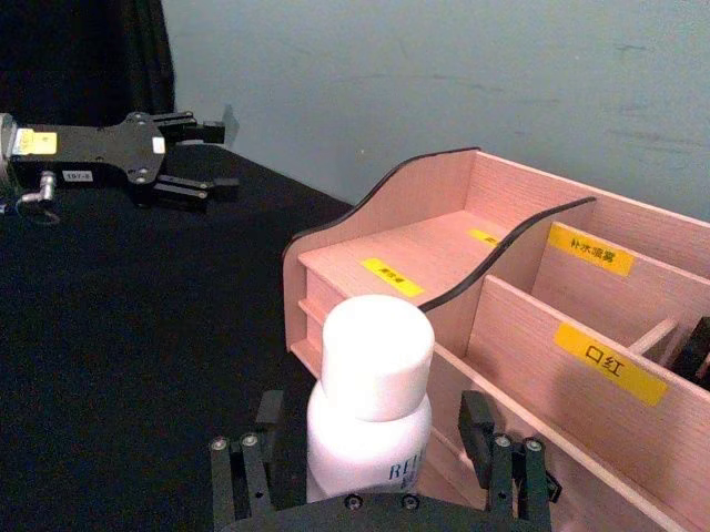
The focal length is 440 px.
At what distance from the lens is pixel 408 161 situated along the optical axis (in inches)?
13.00

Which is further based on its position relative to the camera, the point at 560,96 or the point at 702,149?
the point at 560,96

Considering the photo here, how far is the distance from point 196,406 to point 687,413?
0.875ft

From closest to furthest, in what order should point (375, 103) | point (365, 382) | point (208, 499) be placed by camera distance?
point (365, 382) < point (208, 499) < point (375, 103)

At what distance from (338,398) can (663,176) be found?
33.7 centimetres

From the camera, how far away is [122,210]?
22.03 inches

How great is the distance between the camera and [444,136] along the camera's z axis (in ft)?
1.55

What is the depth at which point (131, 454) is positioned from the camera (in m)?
0.25

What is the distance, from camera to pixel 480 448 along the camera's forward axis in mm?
140

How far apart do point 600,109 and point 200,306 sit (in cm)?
37.6

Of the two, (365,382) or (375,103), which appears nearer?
(365,382)

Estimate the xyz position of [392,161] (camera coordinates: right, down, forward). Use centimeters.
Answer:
(4.9, -12.9, 53.6)

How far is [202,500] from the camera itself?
233 mm

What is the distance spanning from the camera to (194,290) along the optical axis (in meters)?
0.41

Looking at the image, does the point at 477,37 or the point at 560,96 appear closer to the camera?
the point at 560,96

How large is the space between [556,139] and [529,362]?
0.785ft

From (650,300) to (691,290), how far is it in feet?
0.07

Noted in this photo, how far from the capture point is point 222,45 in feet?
2.39

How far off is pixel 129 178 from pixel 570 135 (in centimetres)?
35.7

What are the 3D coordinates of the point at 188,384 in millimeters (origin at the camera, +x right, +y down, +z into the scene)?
(-115, 83, 305)

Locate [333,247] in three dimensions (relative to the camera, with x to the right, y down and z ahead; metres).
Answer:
(-0.013, -0.013, 0.313)

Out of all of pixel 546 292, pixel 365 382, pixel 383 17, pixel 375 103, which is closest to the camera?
pixel 365 382

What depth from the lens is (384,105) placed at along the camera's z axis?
0.52 m
